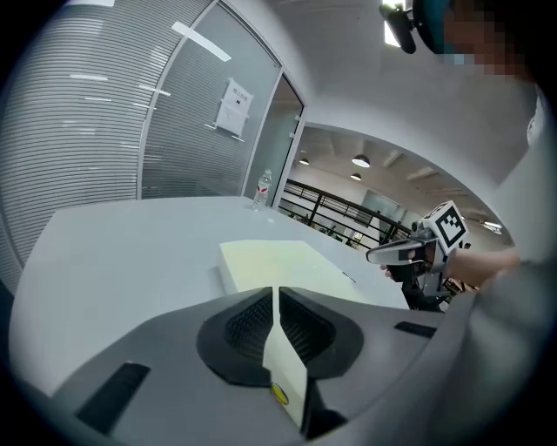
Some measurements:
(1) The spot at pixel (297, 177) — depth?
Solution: It's about 548.6 centimetres away.
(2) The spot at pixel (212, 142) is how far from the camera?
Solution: Approximately 100.2 centimetres.
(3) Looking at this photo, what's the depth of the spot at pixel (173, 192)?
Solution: It's roughly 90.8 centimetres from the lens.
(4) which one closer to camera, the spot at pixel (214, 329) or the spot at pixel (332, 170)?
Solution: The nearer one is the spot at pixel (214, 329).
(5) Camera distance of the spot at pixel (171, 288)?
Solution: The depth is 17.0 centimetres.
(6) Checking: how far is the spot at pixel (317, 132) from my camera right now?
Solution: That's 383.2 centimetres.
